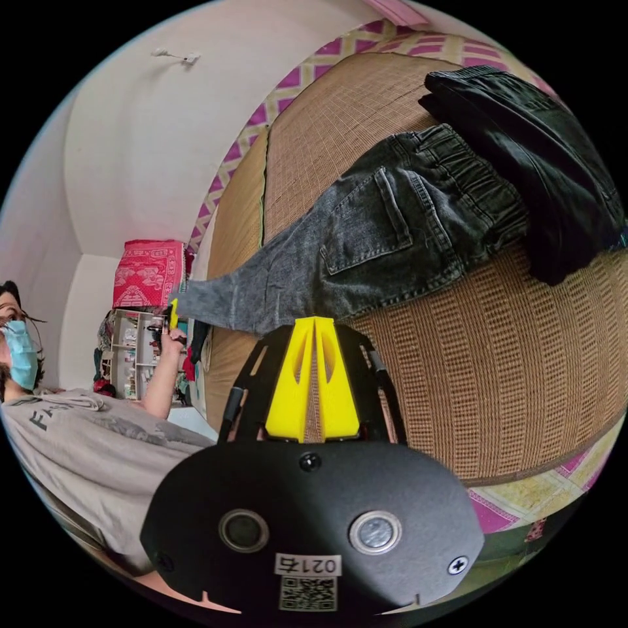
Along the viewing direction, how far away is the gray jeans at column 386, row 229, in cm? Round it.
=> roughly 23 centimetres
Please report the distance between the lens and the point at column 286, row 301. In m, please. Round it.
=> roughly 0.40 metres
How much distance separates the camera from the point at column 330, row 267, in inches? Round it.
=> roughly 12 inches
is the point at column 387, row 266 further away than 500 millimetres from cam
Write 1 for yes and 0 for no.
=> 0
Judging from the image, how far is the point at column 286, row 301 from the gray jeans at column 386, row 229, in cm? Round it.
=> roughly 25 centimetres
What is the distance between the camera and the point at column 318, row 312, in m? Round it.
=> roughly 0.33 metres
